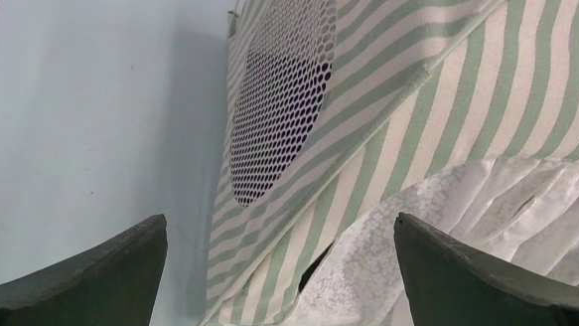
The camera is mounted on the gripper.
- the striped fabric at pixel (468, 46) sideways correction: right: 0.08 m
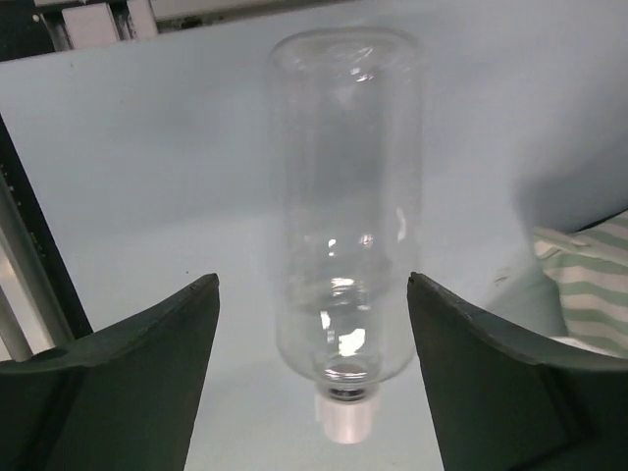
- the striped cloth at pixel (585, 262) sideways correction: right: 0.15 m
